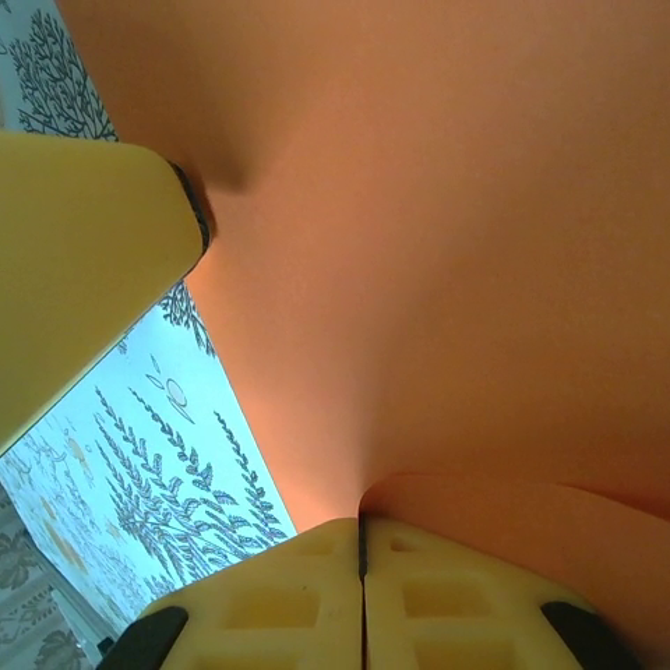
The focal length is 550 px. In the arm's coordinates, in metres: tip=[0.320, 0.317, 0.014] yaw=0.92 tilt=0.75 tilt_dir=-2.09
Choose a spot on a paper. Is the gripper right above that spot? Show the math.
Paper: pixel (492, 210)
Where the gripper would land: (372, 533)
Error right in the picture: about 0.017 m
Error up in the picture: about 0.061 m
Picture right, in the arm's axes = (cos(yaw), sin(yaw)) = (cos(0.92), sin(0.92)) = (0.606, 0.796)
Picture up, in the arm's axes = (-sin(yaw), cos(yaw)) = (-0.796, 0.606)
Move = error right * picture right + error up * picture up = 0.017 * (0.606, 0.796) + 0.061 * (-0.796, 0.606) = (-0.038, 0.050) m
Target = tip + move = (0.320, 0.317) + (-0.038, 0.050) = (0.282, 0.367) m
Distance to move = sqrt((-0.038)^2 + 0.050^2) = 0.063 m
Lined up (within 0.02 m)? 0.063 >= 0.02, so no
